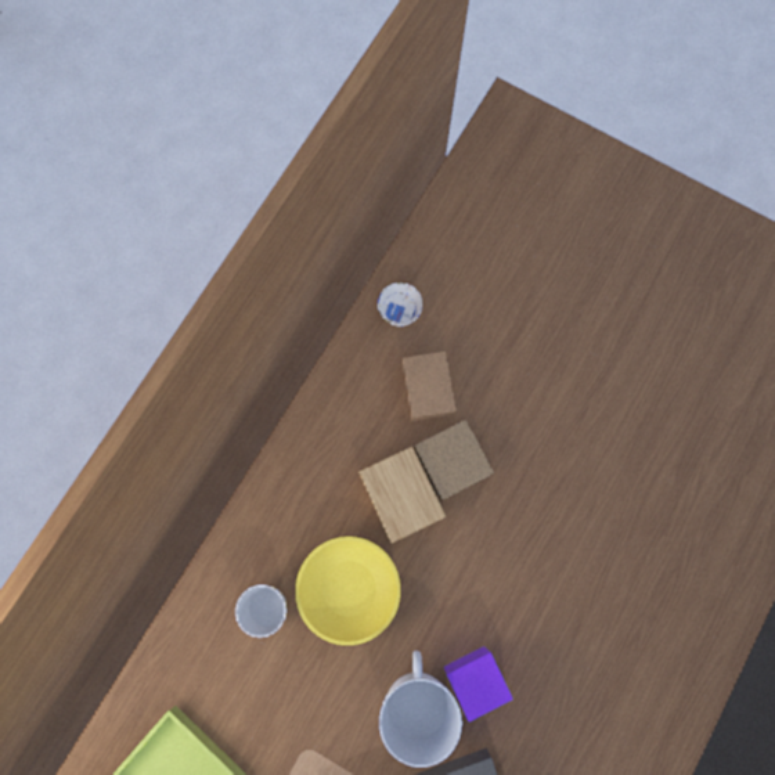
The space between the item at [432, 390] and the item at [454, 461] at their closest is 1.6 cm.
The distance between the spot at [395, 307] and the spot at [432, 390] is 14.2 cm.
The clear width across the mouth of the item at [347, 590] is 12.8 cm.
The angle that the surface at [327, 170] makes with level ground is 90°.
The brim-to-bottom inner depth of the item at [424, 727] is 9.4 cm.
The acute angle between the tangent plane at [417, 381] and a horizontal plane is 0°.
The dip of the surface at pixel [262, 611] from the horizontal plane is 0°.
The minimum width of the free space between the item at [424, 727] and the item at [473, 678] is 0.6 cm.
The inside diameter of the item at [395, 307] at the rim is 6.1 cm.
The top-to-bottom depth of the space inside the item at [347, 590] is 3.4 cm.
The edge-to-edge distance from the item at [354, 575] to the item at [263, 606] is 1.4 cm.
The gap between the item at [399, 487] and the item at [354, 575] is 1.5 cm.
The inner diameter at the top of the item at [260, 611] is 6.1 cm.
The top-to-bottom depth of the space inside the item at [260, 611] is 5.5 cm.
